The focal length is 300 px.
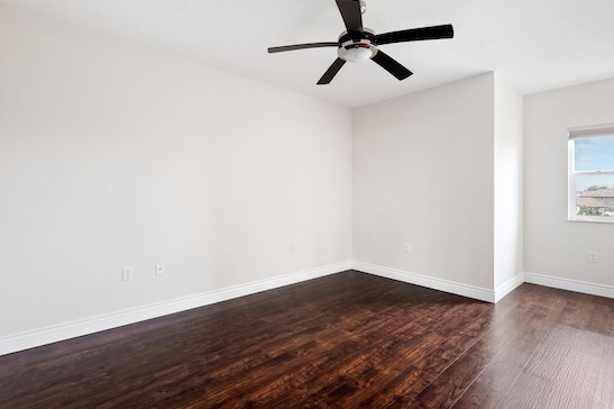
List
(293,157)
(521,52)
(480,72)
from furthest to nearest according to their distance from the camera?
(293,157), (480,72), (521,52)

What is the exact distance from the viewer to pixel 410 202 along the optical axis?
4.22 metres

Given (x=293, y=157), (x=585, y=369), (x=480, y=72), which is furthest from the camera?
(x=293, y=157)

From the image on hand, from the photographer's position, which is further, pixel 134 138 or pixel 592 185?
pixel 592 185

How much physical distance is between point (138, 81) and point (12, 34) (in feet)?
2.84

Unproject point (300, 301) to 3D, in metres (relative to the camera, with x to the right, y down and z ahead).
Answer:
(-0.07, 1.11, 3.55)

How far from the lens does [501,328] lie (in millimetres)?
2776

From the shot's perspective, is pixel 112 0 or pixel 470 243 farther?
pixel 470 243

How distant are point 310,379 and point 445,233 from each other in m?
2.61

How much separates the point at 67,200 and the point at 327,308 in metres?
2.61

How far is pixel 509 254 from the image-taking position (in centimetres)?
378

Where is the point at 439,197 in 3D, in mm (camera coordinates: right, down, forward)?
(1733, -101, 3889)

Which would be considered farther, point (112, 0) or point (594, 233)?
point (594, 233)

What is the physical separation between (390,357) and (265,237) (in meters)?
2.13

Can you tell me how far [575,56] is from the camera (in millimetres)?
2889

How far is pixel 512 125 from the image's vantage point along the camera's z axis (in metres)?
3.79

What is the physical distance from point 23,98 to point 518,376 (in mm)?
4199

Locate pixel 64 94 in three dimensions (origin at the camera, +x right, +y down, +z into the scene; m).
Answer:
(-2.04, -0.93, 2.62)

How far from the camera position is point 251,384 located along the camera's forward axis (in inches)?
80.4

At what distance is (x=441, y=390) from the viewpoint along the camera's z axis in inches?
76.0

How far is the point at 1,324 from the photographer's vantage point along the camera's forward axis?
243 cm

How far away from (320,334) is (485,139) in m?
2.81

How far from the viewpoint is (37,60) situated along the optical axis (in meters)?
2.50
